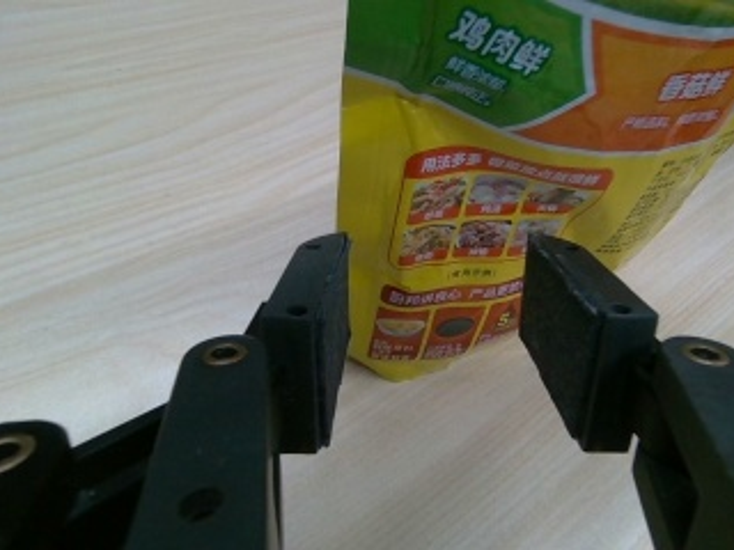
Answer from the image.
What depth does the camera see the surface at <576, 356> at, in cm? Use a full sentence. From the lens, the surface at <576, 356> is about 8.3 cm away.
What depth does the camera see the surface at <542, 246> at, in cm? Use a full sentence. From the lens, the surface at <542, 246> is about 10.0 cm away.
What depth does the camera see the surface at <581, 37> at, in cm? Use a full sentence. From the lens, the surface at <581, 37> is about 8.9 cm away.
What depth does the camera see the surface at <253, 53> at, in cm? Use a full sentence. From the lens, the surface at <253, 53> is about 29.3 cm away.
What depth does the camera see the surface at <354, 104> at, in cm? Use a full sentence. From the lens, the surface at <354, 104> is about 10.5 cm away.
